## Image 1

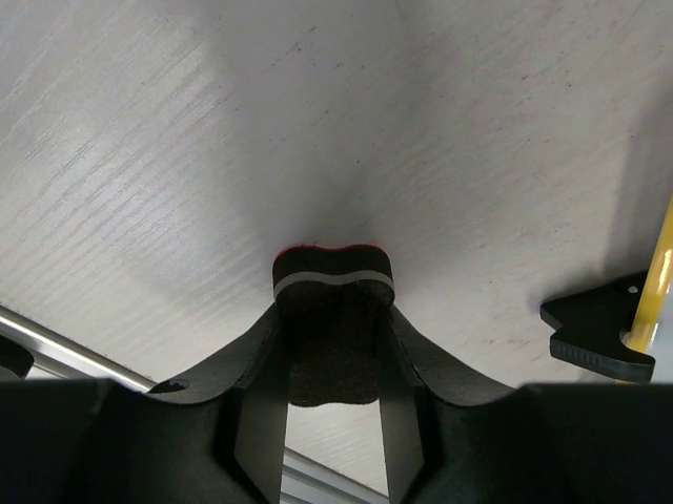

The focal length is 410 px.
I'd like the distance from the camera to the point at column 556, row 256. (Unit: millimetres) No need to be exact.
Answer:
146 mm
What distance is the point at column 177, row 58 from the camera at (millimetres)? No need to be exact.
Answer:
94 mm
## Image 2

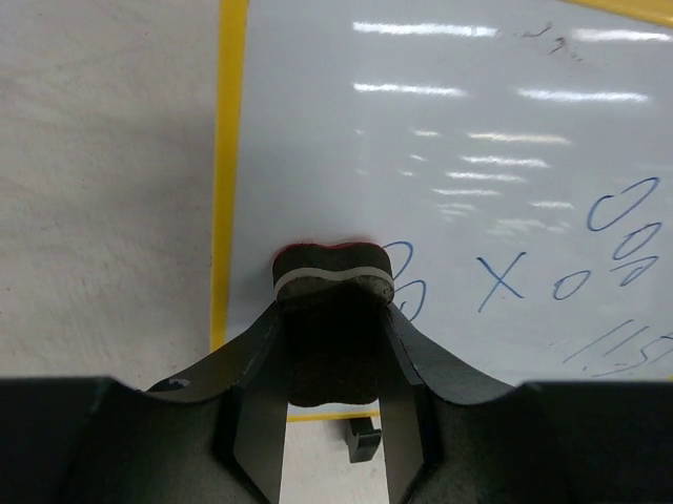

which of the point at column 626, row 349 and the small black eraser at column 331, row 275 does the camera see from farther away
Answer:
the point at column 626, row 349
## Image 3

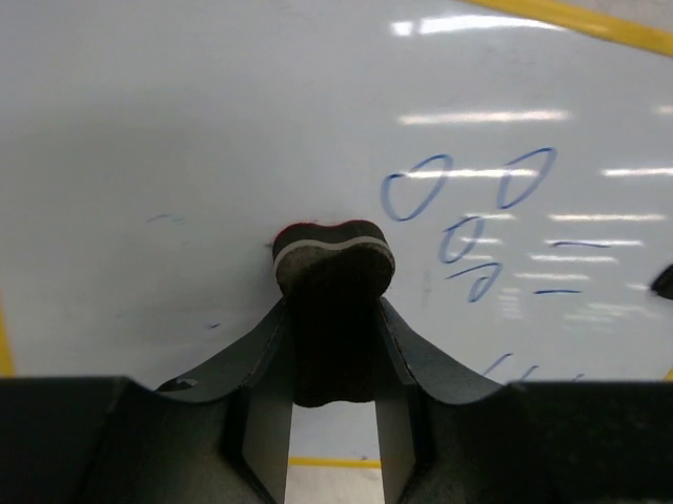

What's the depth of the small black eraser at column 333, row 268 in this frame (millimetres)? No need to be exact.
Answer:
135 mm
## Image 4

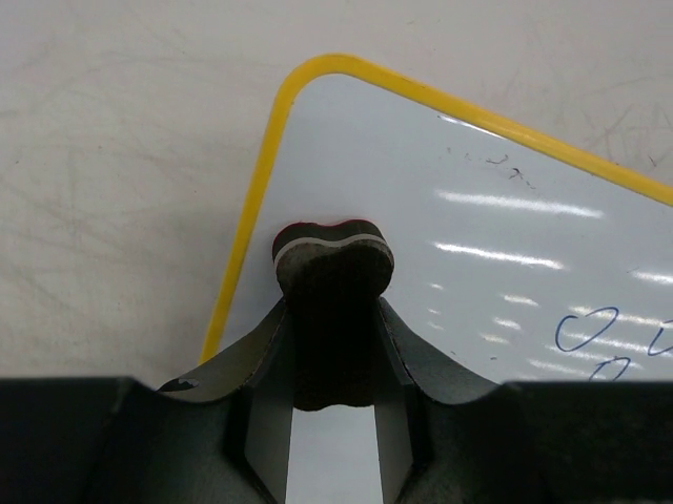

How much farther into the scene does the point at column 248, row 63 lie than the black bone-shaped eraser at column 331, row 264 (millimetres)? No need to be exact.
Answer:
182 mm
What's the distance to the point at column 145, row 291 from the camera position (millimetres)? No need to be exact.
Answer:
248 mm
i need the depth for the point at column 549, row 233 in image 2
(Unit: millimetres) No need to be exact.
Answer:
159 mm
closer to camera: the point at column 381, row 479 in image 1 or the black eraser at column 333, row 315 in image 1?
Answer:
the black eraser at column 333, row 315 in image 1
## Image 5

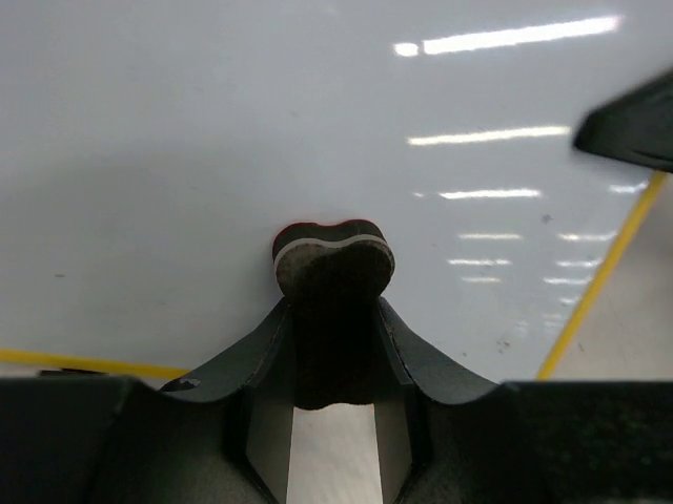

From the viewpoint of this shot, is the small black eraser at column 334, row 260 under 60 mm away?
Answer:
no
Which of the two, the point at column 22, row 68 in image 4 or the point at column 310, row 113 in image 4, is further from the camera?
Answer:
the point at column 22, row 68 in image 4
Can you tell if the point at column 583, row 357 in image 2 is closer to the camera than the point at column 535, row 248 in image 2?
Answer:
no
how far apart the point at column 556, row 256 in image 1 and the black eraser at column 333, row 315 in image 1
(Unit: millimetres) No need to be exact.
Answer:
83 mm
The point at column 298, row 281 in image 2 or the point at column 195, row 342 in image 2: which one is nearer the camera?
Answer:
the point at column 298, row 281 in image 2
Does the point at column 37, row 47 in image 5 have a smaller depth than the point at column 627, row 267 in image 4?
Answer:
yes
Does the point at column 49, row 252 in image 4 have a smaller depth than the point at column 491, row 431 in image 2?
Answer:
no
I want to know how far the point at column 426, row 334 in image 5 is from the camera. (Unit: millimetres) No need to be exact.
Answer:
167 mm
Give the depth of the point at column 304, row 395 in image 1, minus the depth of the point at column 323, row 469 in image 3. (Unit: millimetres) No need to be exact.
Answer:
-60 mm
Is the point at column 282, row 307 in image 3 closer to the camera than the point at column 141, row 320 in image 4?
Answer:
yes
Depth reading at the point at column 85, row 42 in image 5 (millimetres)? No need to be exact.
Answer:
108 mm
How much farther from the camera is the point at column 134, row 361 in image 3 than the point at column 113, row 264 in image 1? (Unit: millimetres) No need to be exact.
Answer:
32 mm
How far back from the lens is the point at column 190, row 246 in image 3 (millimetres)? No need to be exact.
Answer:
145 mm
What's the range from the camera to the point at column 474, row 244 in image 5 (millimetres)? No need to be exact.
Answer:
150 mm
